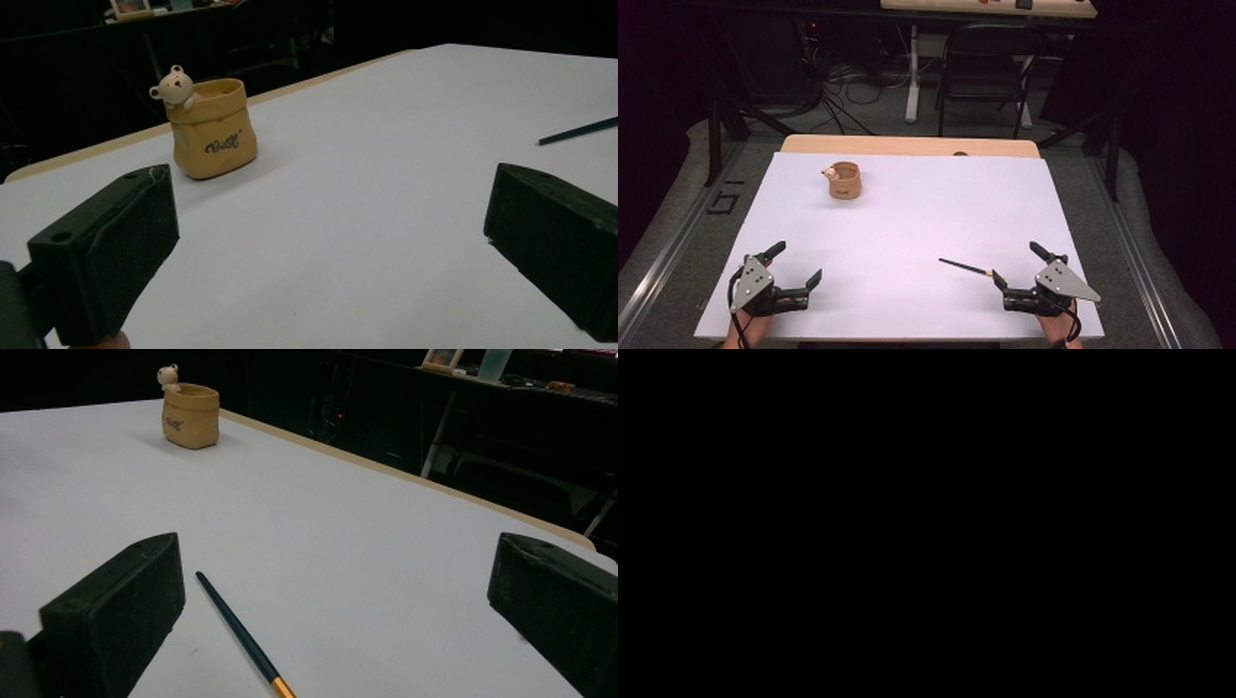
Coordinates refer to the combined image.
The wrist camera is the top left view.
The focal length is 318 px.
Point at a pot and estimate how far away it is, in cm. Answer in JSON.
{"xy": [213, 129], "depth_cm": 29.0}
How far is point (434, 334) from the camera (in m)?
0.159
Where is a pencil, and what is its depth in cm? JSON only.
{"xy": [579, 129], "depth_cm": 30.4}
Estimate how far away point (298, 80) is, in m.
1.344
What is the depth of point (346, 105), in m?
0.436
